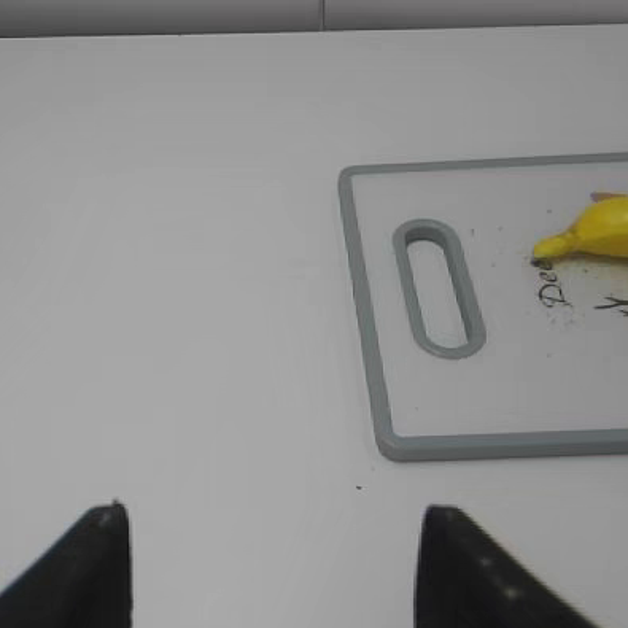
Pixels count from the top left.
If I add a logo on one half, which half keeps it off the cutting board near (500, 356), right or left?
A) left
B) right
A

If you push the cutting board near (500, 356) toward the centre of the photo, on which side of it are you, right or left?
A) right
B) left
A

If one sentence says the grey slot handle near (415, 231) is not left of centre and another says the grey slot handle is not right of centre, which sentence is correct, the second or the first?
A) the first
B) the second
A

